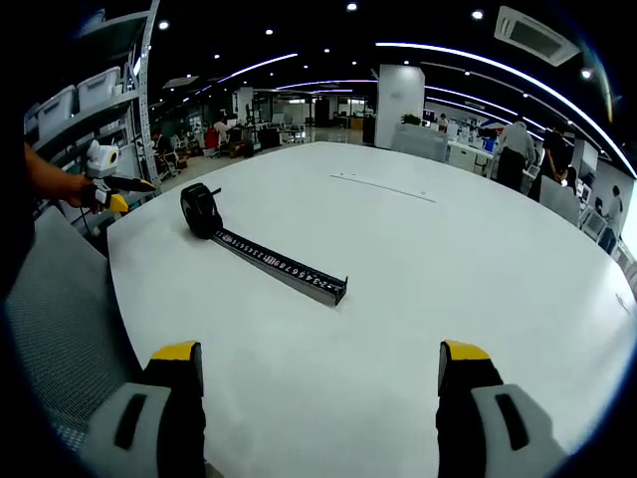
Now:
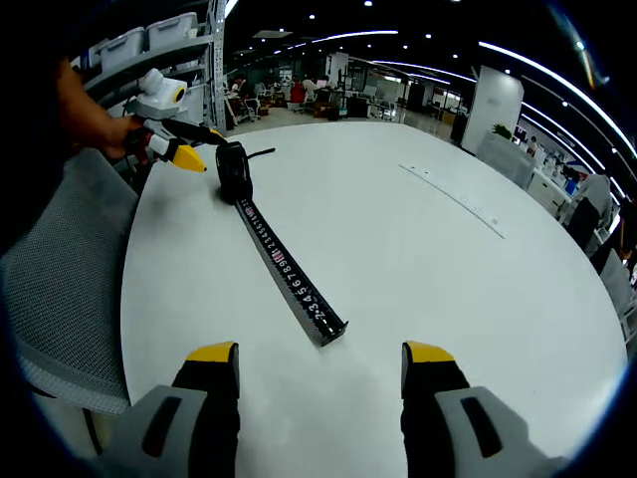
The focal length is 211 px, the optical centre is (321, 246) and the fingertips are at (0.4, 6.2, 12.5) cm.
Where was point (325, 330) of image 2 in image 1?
[334, 291]
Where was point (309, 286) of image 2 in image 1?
[305, 269]
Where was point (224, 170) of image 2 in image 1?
[195, 209]
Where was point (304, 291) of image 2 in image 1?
[303, 274]
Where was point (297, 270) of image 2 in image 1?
[290, 262]
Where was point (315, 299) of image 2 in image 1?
[314, 275]
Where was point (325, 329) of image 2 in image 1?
[333, 290]
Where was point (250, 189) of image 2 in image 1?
[220, 222]
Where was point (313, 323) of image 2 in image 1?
[323, 291]
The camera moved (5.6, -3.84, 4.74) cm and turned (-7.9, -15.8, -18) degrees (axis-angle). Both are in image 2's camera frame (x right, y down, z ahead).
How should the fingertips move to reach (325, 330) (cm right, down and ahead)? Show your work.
Match in image 1: (334, 291)
Lens distortion: small
Without the rotation = (334, 291) rotated by (7.9, 15.8, 18) degrees = (382, 274)
Disparity in x = 382 - 325 = 57 px
Pixels from centre = 382 - 321 = 61 px
Depth = (focal length * move right - pixels from centre * move ahead) / disparity = (211 * 5.6 - 61 * 4.74) / 57 = (1181.6 - 289.14) / 57 = 892.46 / 57 = 15.7 cm
Right of the camera: about 0.3 cm
Down from the camera: about 6.6 cm
From the fingertips = (right, down, depth) - fingertips = (0.3, 6.6, 15.7) - (0.4, 6.2, 12.5) = (-0.1, 0.4, 3.2) cm
Is that point where the fingertips would close? no
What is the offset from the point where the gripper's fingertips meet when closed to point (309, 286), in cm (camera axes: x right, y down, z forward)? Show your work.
Match in image 1: (305, 269)
Lens distortion: small
Without the rotation = (305, 269) rotated by (7.9, 15.8, 18) degrees = (361, 243)
Disparity in x = 361 - 309 = 52 px
Pixels from centre = 361 - 321 = 40 px
Depth = (focal length * move right - pixels from centre * move ahead) / disparity = (211 * 5.6 - 40 * 4.74) / 52 = (1181.6 - 189.6) / 52 = 992 / 52 = 19.1 cm
Right of the camera = (x - centre x) * depth / focal length = (309 - 321) * 19.1 / 211 = -1.1 cm
Down from the camera = (y - centre y) * depth / focal length = (286 - 246) * 19.1 / 211 = 3.6 cm
From the fingertips = (right, down, depth) - fingertips = (-1.1, 3.6, 19.1) - (0.4, 6.2, 12.5) = (-1.5, -2.6, 6.6) cm
Is that point where the fingertips would close? no
